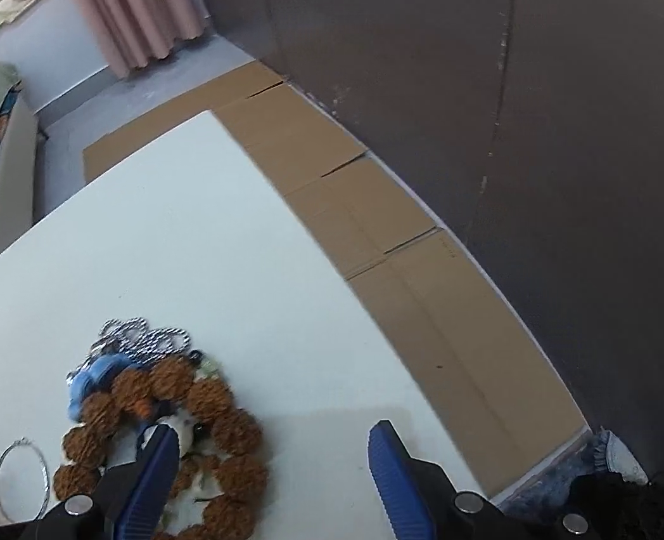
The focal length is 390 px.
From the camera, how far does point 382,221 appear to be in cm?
77.1

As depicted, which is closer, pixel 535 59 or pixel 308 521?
pixel 308 521

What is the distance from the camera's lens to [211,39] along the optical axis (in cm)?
144.7

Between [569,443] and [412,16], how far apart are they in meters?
0.704

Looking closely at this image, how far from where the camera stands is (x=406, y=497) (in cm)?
8.0

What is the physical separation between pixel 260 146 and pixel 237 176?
30.59 inches

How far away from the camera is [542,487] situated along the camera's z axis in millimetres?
476

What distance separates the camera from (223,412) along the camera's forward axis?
13.7cm

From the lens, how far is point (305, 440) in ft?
0.471

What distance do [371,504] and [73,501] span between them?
0.106m

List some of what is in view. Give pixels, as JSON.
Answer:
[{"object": "brown bead bracelet", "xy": [234, 470]}]

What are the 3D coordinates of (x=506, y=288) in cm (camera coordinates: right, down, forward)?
(31.0, 2.3, 64.3)

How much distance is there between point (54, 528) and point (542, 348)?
2.281ft

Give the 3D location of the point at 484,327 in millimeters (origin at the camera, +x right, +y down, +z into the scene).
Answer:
(264, 90, 630)

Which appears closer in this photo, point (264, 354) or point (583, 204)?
point (264, 354)

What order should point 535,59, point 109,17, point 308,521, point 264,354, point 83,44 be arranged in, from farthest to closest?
point 83,44 > point 109,17 > point 535,59 > point 264,354 > point 308,521

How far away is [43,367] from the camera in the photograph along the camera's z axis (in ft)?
0.581

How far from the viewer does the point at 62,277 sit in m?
0.211
